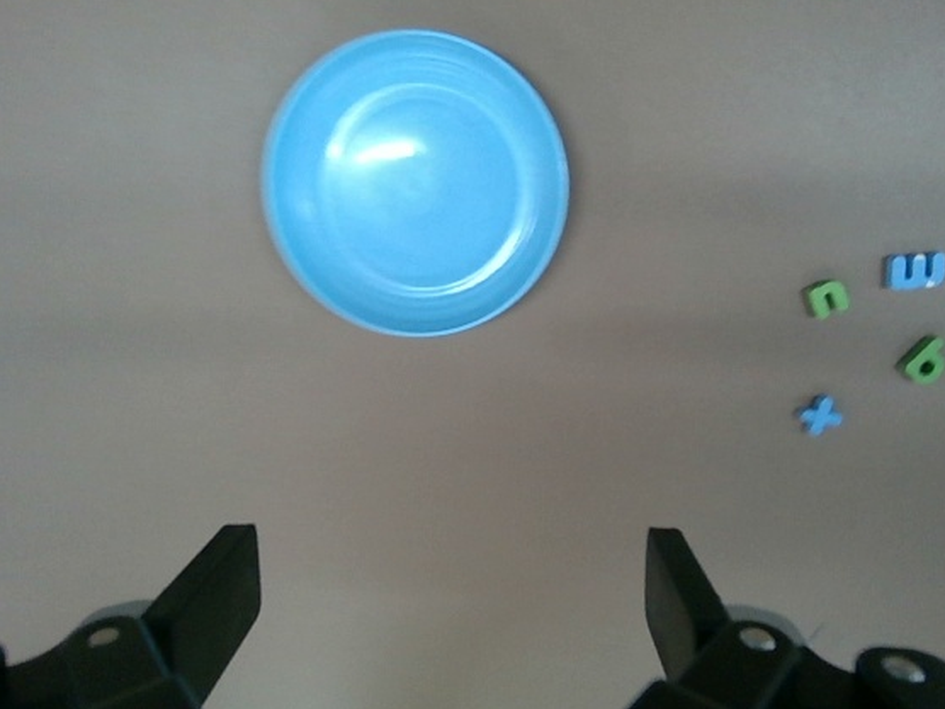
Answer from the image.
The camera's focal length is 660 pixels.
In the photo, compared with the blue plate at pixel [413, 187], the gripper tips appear lower.
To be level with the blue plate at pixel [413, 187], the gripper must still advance 29.9 centimeters.
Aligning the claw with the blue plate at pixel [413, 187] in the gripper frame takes 4.5 centimeters to the left and 12.4 centimeters up.
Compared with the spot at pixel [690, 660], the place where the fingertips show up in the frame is higher.
